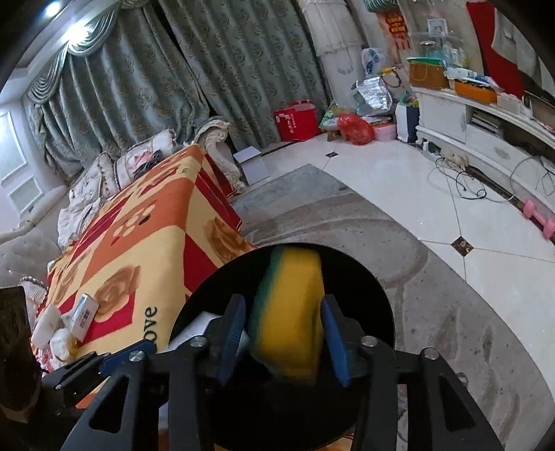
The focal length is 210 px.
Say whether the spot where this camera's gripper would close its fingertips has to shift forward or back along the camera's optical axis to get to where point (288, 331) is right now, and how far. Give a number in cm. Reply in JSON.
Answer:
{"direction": "back", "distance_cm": 2.7}

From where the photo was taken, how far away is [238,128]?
5.906 feet

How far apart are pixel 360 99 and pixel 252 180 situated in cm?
121.2

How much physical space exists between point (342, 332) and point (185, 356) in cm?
6.2

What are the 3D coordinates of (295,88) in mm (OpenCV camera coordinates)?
(172, -1643, 1777)

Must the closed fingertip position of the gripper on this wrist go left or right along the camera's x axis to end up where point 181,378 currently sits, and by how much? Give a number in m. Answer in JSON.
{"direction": "left", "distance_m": 0.032}

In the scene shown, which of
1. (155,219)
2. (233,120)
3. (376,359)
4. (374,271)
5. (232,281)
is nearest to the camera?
(376,359)

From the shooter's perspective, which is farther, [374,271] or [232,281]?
[374,271]

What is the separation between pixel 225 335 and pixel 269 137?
2.224 metres

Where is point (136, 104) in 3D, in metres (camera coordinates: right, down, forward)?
(-1.279, -1.270, 1.273)

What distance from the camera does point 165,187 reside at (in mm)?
517

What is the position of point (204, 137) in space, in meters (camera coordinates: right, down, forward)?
(-0.456, -0.669, 1.132)

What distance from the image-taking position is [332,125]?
1566mm

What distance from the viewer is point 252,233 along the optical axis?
3.501 feet

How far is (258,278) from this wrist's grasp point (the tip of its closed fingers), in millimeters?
110

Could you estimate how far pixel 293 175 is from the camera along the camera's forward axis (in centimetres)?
138.6

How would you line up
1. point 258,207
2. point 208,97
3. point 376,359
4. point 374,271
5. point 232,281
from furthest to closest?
point 208,97
point 258,207
point 374,271
point 232,281
point 376,359

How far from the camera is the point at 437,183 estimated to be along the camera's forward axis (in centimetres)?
89.8

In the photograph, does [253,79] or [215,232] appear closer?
[215,232]

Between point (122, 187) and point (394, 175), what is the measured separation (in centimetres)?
203.7

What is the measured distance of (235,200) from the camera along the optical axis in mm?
1386

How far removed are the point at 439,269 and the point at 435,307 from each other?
0.156 meters

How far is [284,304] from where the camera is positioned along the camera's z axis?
0.107m

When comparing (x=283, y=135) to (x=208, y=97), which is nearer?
(x=208, y=97)

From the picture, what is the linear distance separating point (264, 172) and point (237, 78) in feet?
3.570

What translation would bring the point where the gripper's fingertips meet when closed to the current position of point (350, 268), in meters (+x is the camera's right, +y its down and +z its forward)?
(0.064, -0.017, 0.058)

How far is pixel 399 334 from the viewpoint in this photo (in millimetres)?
528
